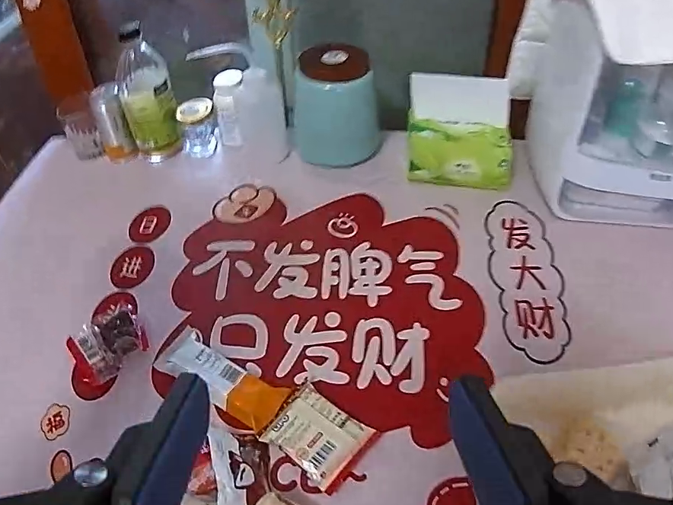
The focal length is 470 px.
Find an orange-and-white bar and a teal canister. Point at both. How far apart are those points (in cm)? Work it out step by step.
Orange-and-white bar: pixel (224, 379), depth ≈ 39.1 cm
Teal canister: pixel (336, 108), depth ≈ 52.6 cm
Difference across the image ≈ 29.9 cm
Depth difference = 52.6 - 39.1 = 13.5 cm
Straight-line distance = √(difference across the image² + depth difference²) = √(29.9² + 13.5²) = 32.8 cm
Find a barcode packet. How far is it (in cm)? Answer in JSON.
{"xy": [323, 433], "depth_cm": 36.2}
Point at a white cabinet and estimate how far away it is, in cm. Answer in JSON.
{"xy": [639, 108], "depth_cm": 39.9}
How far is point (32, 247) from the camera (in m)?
0.529
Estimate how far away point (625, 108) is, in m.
0.399
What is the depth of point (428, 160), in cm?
53.7
